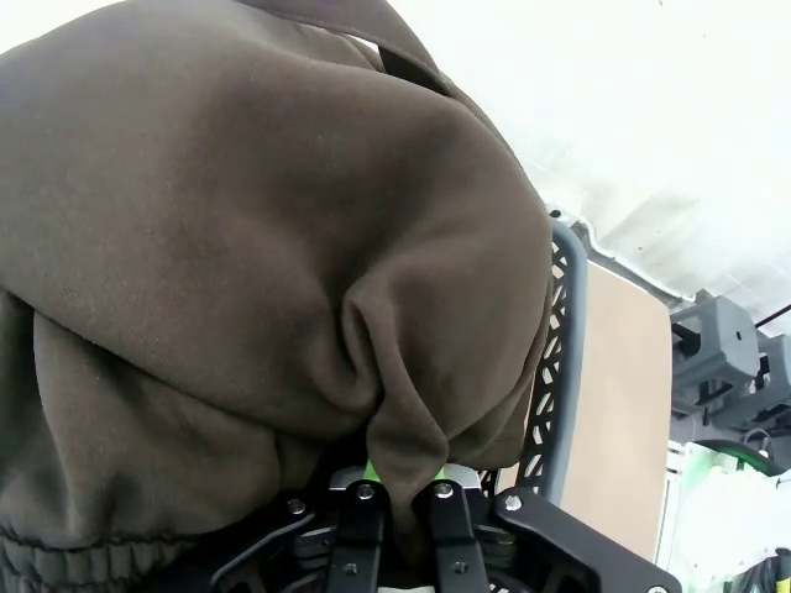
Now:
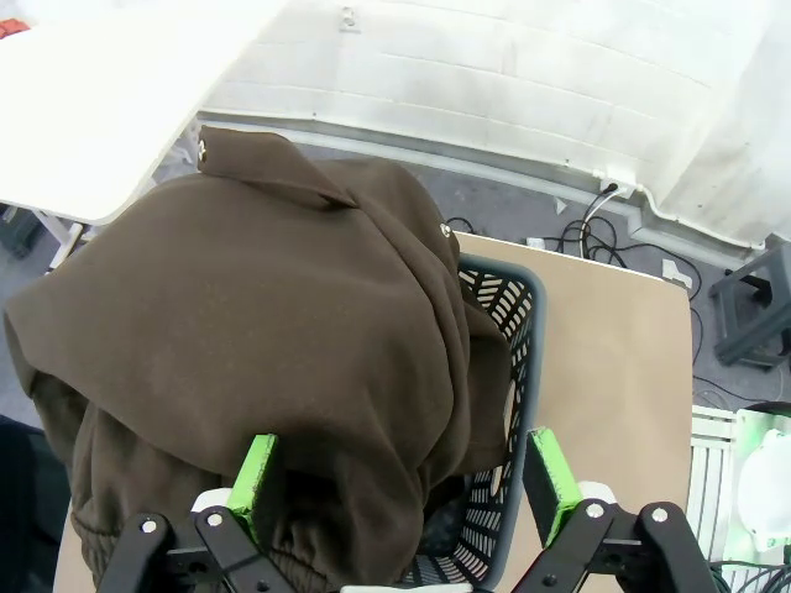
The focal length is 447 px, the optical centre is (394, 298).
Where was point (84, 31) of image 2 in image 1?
out of view
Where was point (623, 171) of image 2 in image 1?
[570, 200]
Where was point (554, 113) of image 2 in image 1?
[515, 128]
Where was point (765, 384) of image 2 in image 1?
[679, 431]
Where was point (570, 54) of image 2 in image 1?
[547, 74]
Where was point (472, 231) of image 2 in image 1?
hidden
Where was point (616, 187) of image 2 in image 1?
[559, 214]
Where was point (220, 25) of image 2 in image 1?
out of view
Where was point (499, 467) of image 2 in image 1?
[514, 465]
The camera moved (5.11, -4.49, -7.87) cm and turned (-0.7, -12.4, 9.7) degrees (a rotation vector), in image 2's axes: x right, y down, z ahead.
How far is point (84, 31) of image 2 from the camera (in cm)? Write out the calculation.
Same point in image 1: out of view, so can't triangulate
Estimated depth ≈ 75.4 cm
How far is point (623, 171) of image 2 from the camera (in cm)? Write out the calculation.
Same point in image 1: (570, 200)
Lens distortion: too large to triangulate
Estimated depth ≈ 144.5 cm
